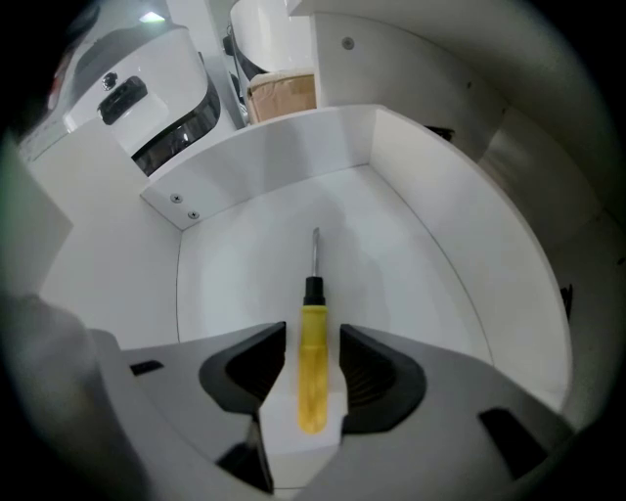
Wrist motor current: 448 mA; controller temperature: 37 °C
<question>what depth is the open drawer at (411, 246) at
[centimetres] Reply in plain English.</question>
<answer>The open drawer at (411, 246) lies at roughly 13.2 centimeters from the camera.</answer>
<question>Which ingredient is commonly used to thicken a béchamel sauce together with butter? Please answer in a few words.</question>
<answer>Wheat flour</answer>
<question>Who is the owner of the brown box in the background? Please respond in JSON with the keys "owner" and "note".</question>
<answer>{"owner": null, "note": "The owner cannot be determined from the photo."}</answer>
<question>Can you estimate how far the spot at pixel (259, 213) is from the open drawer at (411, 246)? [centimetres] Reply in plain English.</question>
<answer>The Euclidean distance from the open drawer at (411, 246) to the spot at pixel (259, 213) measures 16.8 centimeters.</answer>
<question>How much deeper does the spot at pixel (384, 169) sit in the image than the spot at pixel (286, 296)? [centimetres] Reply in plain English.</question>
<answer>The spot at pixel (384, 169) is farther from the camera than the spot at pixel (286, 296) by 4.1 centimeters.</answer>
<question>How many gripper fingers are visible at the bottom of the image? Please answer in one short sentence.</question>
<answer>There are two gripper fingers visible.</answer>
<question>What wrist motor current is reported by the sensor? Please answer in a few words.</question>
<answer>448 mA</answer>
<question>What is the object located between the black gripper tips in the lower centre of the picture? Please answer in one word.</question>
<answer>Screwdriver</answer>
